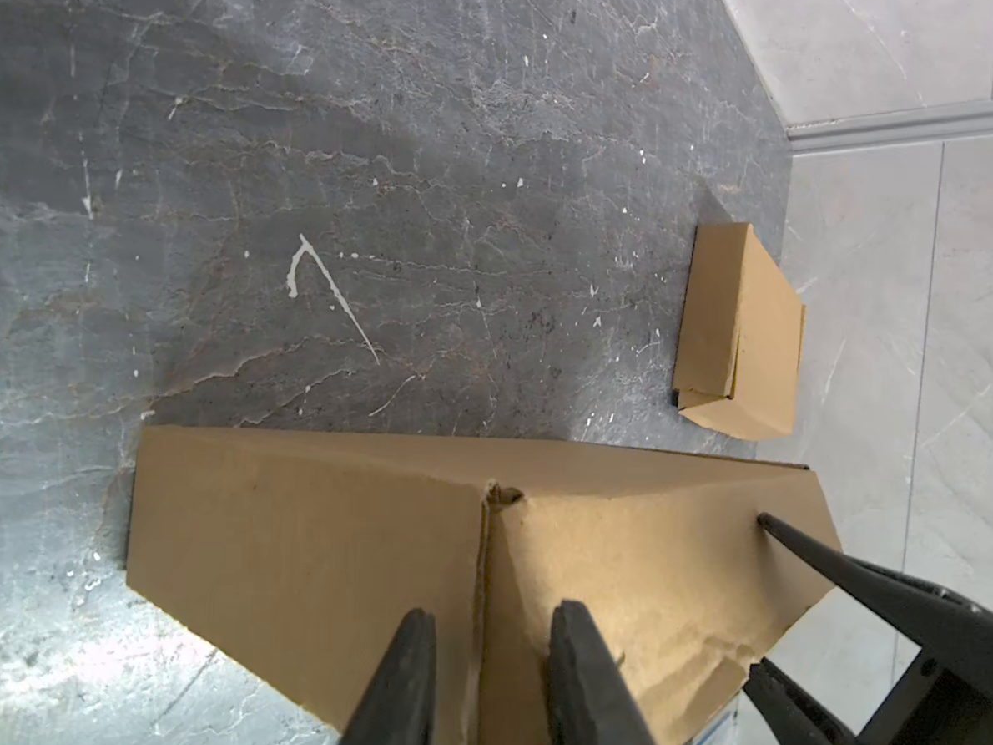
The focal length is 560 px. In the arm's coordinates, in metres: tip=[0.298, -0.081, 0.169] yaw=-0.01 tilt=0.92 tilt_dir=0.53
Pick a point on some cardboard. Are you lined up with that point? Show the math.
Cardboard: at (295, 534)
Where the gripper would land if lowered straight down: (466, 634)
Gap right in the picture ≈ 0.000 m
Gap up in the picture ≈ 0.001 m
Picture right, in the arm's axes = (cos(yaw), sin(yaw)) = (cos(-0.01), sin(-0.01)) = (1.000, -0.010)
Picture up, in the arm's axes = (-sin(yaw), cos(yaw)) = (0.010, 1.000)
Move = gap right × picture right + gap up × picture up = 0.000 × (1.000, -0.010) + 0.001 × (0.010, 1.000) = (0.000, 0.001) m
Goal = tip + move = (0.298, -0.081) + (0.000, 0.001) = (0.298, -0.080) m
Length of the move = √(0.000² + 0.001²) = 0.001 m
Lined up (within 0.02 m)? 0.001 < 0.02, so yes
